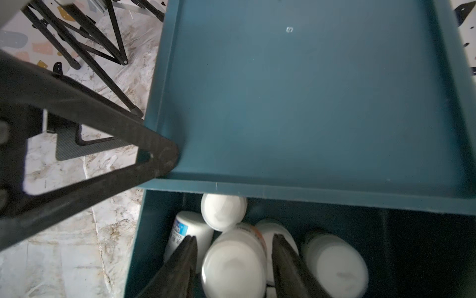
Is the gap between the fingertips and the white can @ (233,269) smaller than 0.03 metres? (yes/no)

yes

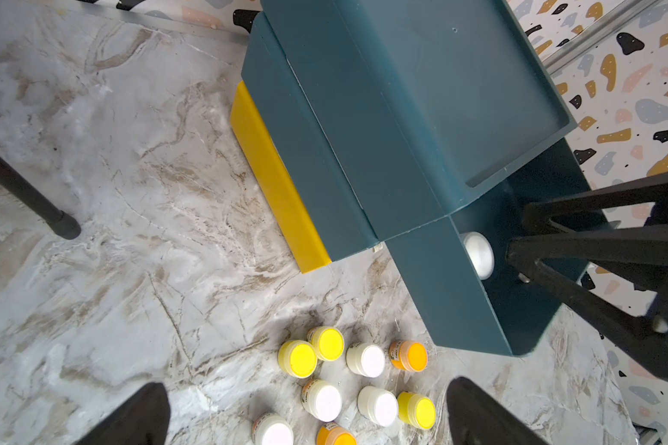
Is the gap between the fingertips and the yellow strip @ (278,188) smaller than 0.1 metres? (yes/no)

no

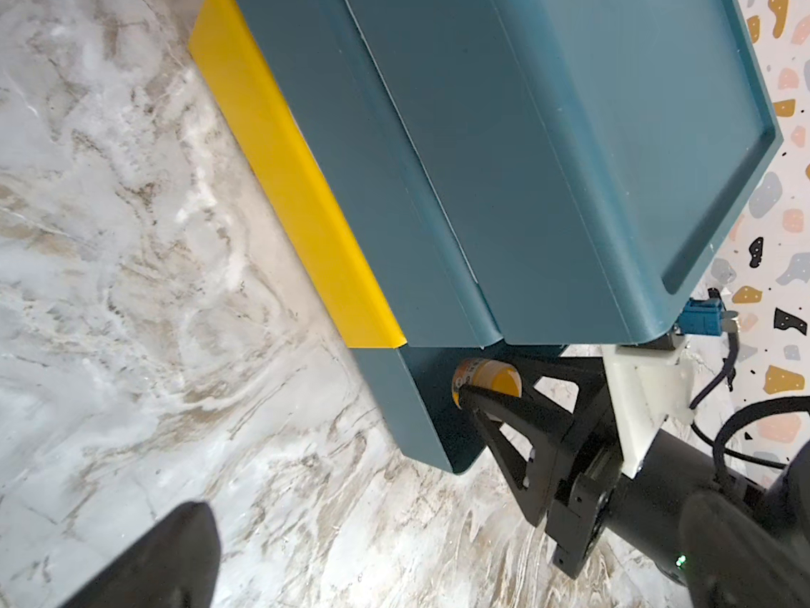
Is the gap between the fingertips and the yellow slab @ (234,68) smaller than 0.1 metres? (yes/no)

no

